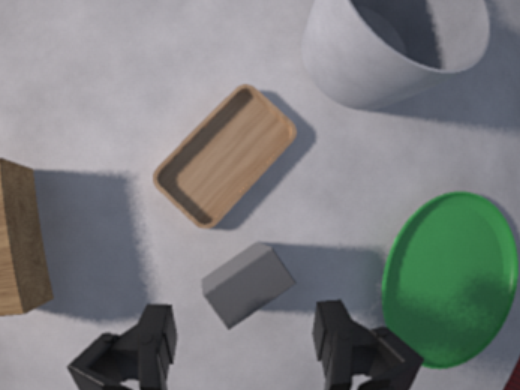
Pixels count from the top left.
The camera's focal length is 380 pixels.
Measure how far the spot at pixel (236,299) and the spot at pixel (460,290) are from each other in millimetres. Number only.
189
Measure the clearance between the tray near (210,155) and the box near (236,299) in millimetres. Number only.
24
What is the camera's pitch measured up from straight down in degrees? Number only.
10
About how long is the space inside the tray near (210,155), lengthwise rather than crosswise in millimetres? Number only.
85
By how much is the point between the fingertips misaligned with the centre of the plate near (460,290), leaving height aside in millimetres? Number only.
172
